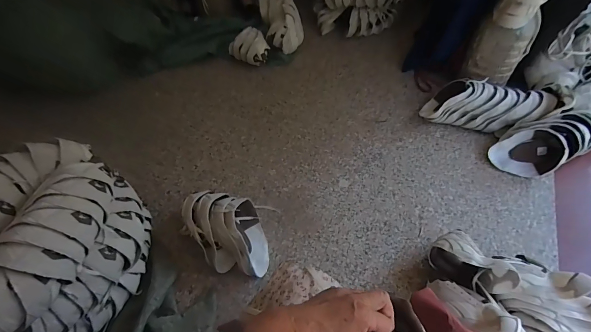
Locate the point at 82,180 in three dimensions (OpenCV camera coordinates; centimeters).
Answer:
(-45.7, 3.1, 63.7)

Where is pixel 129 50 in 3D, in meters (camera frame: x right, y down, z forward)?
(-0.826, -0.577, 1.480)

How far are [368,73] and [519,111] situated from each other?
626mm

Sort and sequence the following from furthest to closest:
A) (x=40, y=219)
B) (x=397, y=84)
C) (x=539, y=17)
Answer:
1. (x=397, y=84)
2. (x=539, y=17)
3. (x=40, y=219)

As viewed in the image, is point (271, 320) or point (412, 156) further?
point (412, 156)

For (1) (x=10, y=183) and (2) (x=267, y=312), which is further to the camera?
(1) (x=10, y=183)

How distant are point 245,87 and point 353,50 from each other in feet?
1.953

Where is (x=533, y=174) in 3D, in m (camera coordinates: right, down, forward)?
(0.796, 0.028, 0.995)

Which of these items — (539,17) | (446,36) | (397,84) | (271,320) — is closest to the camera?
(271,320)

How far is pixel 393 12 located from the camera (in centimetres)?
161.6

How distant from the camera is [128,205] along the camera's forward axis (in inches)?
30.70

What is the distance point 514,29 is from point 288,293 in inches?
45.72

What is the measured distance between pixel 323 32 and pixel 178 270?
1.369 meters

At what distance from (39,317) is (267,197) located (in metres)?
0.617

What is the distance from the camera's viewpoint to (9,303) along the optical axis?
529mm

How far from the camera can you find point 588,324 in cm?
60.9

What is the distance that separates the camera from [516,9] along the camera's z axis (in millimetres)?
984

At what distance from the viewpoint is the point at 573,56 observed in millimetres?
1156

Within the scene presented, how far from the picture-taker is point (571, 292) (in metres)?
0.638

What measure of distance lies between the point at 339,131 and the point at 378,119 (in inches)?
6.83

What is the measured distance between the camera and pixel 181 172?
1.095 metres

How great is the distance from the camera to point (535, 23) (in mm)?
1037

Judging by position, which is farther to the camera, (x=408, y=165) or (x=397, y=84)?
(x=397, y=84)
